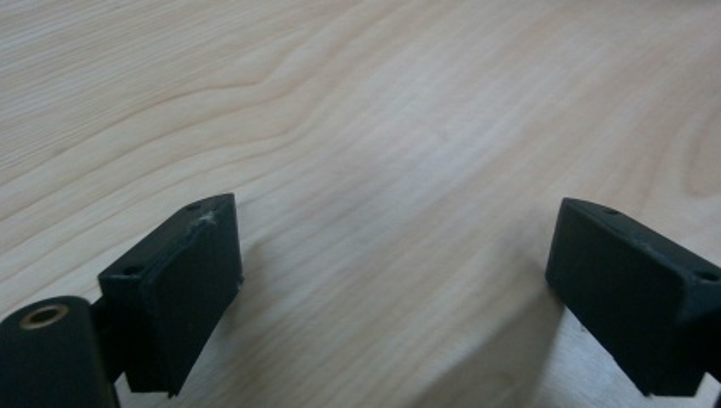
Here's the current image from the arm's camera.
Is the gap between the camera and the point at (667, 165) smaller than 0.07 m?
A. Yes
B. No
B.
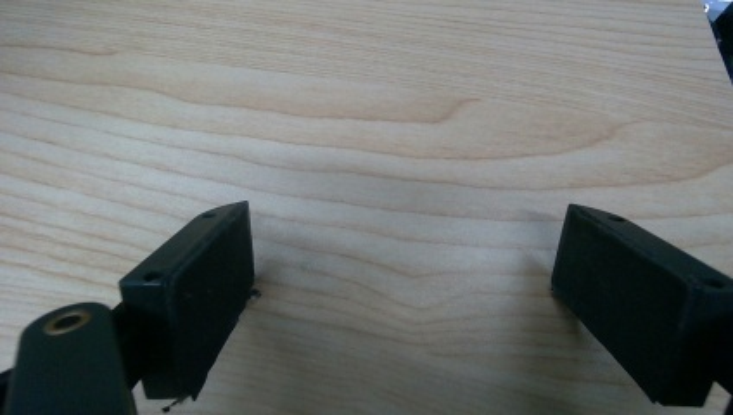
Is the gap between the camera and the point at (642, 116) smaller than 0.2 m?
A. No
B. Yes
B.
